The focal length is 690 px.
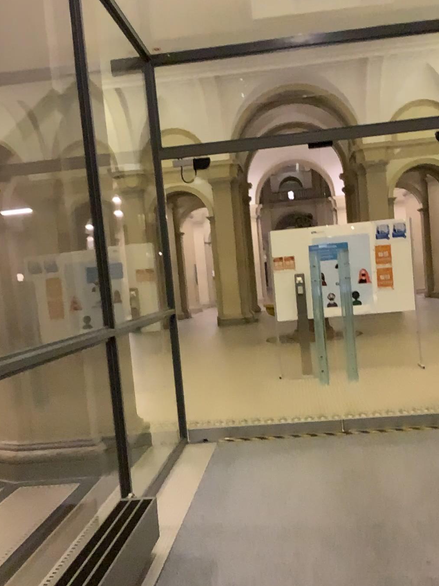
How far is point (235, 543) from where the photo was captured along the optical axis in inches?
138

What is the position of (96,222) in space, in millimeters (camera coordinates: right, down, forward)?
(-688, -393, 3892)

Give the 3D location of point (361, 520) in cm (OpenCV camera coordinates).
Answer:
(76, 122, 365)

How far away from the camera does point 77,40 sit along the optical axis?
387cm

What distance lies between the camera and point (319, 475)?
4.50 meters

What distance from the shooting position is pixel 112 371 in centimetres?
378

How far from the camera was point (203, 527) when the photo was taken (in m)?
3.74

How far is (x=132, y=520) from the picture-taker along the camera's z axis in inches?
128

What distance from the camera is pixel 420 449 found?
483 cm

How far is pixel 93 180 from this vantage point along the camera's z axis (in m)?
3.91

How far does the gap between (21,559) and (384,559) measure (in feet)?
5.34

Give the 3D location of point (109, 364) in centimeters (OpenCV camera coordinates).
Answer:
(-60, 39, 375)

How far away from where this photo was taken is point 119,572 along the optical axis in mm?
2990
